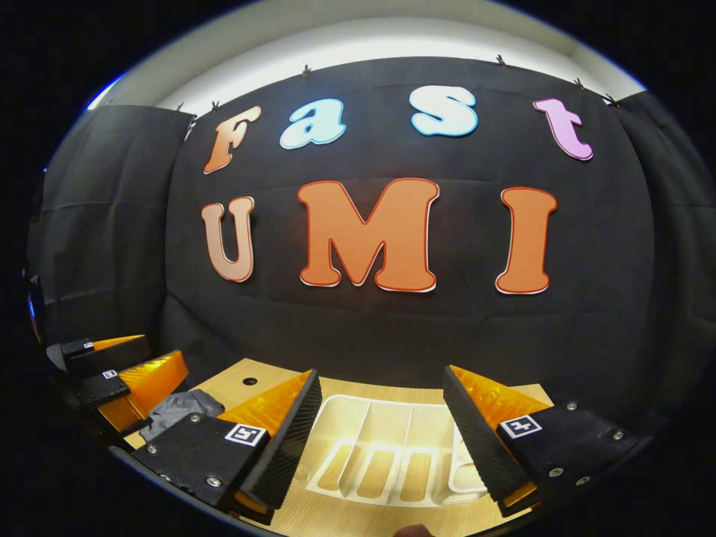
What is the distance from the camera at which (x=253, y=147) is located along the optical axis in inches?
27.21

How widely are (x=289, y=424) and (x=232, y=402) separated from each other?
2.394 ft

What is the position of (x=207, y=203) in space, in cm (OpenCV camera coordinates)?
(-58.4, -28.4, 76.4)

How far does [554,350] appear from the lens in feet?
1.684

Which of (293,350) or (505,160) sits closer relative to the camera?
(505,160)

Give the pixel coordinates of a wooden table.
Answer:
(371, 518)

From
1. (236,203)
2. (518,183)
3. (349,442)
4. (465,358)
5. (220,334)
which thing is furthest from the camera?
(220,334)

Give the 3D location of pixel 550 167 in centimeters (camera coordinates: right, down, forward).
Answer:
(53.0, -33.0, 44.8)

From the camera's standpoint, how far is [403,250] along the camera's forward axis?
1.904 feet

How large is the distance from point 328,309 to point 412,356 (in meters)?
0.295

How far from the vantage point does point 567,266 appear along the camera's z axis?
0.475 meters

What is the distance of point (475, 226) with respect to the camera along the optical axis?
20.94 inches

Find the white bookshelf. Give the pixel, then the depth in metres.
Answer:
(371,447), 0.398 metres

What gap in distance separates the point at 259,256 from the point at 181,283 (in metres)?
0.521

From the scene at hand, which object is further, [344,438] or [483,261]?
[483,261]

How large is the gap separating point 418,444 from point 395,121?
3.033ft

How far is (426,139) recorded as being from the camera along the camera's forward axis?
20.98 inches

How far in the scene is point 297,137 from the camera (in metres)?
0.643

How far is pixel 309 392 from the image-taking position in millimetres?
118
